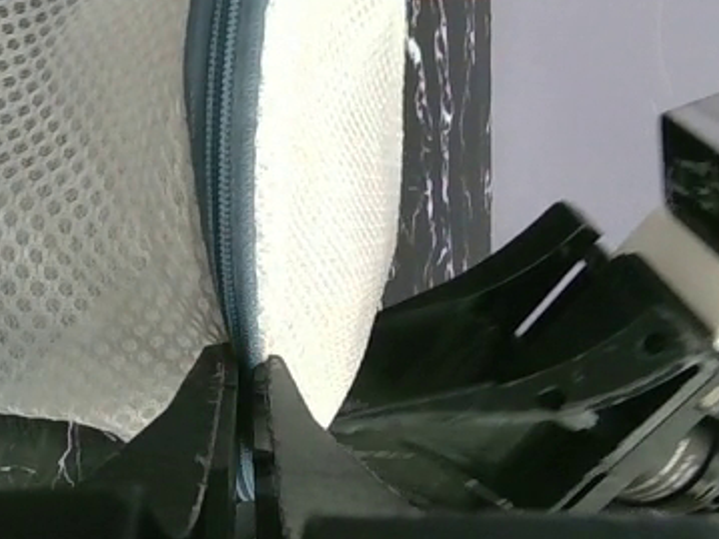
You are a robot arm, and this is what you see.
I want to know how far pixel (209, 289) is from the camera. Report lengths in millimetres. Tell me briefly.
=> From the viewpoint of this photo, pixel (209, 289) is 130 millimetres away.
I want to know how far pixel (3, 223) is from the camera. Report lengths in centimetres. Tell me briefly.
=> Measured from the camera, pixel (3, 223) is 14 centimetres away.
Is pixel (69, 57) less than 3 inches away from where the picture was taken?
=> no
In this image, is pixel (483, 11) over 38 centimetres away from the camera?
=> yes
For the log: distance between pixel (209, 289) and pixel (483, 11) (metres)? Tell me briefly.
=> The real-world distance between pixel (209, 289) and pixel (483, 11) is approximately 0.61 metres.
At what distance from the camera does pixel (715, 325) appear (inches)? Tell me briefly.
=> Pixel (715, 325) sits 10 inches from the camera.
